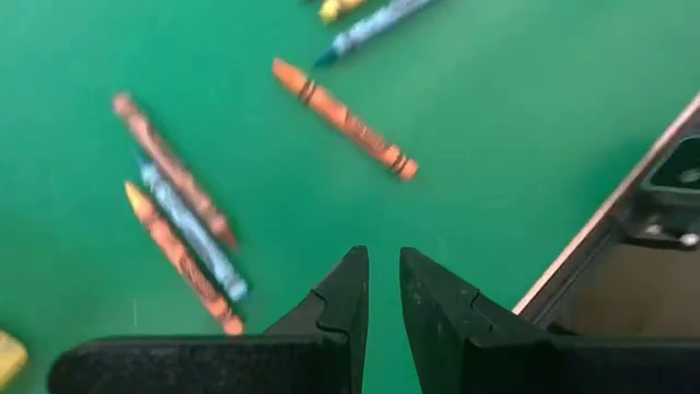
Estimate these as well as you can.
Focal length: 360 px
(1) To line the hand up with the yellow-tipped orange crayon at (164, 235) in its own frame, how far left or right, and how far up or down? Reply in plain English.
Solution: In the end effector's frame, pointing the fingers straight at the yellow-tipped orange crayon at (164, 235) calls for a shift of 10.5 centimeters to the left and 2.2 centimeters down.
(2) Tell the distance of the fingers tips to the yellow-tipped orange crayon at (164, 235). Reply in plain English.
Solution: Straight-line range from the fingertips to the yellow-tipped orange crayon at (164, 235): 12.4 centimeters.
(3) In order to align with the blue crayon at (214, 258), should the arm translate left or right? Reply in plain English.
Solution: With the gripper as reference, the blue crayon at (214, 258) sits to the left.
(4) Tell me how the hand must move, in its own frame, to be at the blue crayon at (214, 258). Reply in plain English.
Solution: In the end effector's own frame, reaching the blue crayon at (214, 258) takes a move of 8.0 centimeters to the left, 3.3 centimeters down and 6.0 centimeters forward.
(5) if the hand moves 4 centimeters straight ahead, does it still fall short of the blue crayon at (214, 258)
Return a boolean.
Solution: True
